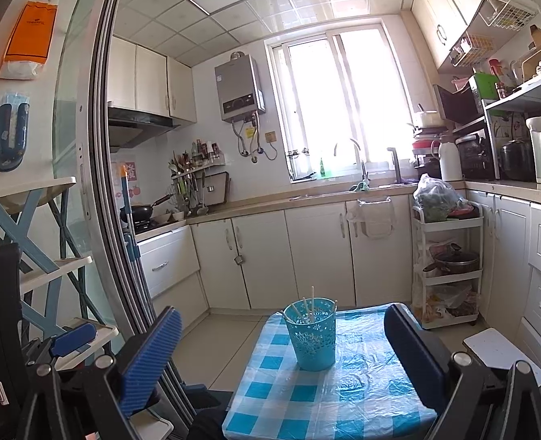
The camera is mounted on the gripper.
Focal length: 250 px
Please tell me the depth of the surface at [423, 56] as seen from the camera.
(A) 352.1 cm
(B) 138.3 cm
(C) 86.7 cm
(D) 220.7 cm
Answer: B
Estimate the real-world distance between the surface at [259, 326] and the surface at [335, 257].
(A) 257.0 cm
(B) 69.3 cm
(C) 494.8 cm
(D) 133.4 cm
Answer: B
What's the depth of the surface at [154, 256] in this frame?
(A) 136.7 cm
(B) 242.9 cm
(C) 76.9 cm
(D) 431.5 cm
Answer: A
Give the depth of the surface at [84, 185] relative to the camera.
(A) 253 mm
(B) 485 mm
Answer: B
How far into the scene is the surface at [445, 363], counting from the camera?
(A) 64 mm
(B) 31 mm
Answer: A
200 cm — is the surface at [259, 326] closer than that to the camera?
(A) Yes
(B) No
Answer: A
